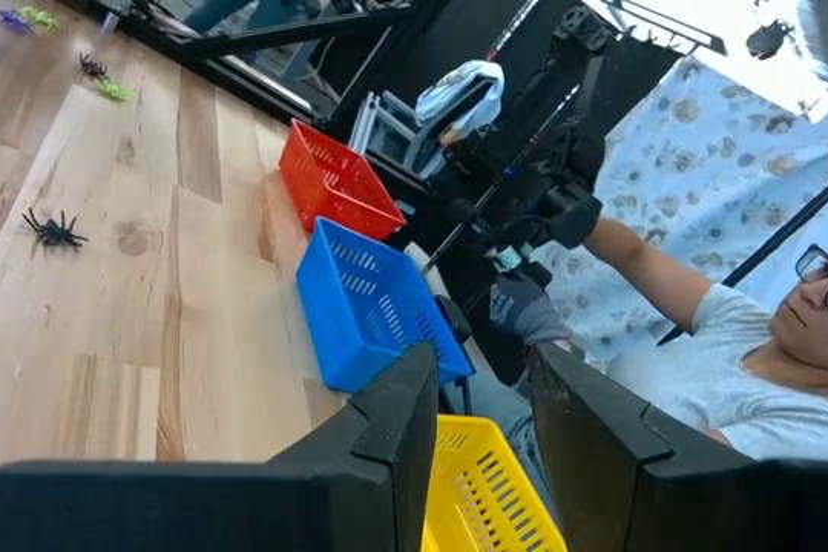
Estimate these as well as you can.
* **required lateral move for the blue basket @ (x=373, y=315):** Left
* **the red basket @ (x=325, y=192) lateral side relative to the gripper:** Left
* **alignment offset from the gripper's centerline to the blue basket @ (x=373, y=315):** Left: 8 centimetres / down: 14 centimetres
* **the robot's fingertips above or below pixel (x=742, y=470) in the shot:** Above
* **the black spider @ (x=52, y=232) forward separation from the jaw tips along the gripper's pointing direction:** 19 centimetres
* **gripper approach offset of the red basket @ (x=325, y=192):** 40 centimetres
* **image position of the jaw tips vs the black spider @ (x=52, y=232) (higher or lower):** Lower
